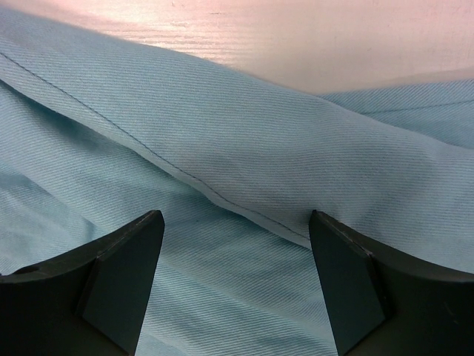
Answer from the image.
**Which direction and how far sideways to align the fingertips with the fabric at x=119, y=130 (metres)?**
left 0.057 m

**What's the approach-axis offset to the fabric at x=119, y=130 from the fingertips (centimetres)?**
about 2.9 cm

